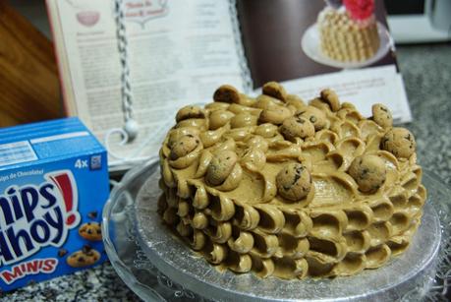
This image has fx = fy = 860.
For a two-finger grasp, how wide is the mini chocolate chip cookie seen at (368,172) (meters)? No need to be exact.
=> 0.03 metres
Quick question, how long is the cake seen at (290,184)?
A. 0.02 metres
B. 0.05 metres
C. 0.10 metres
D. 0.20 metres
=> D
